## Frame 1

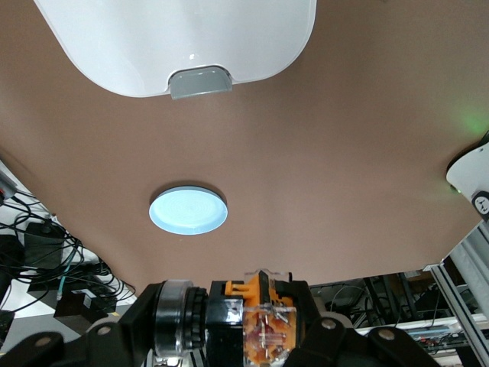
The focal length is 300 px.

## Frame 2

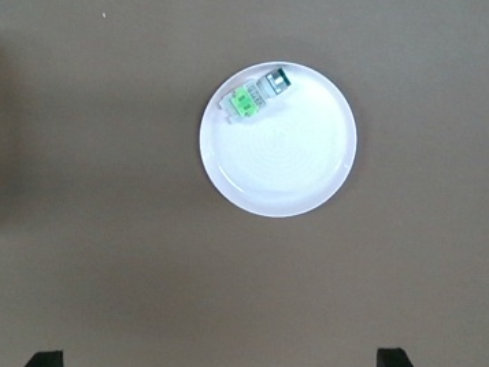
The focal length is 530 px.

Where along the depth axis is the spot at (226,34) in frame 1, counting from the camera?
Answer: 10.9 in
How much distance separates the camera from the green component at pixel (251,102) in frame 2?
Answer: 23.8 in
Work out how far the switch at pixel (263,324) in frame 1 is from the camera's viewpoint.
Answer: 5.1 in
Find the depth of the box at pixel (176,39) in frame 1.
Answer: 10.8 in
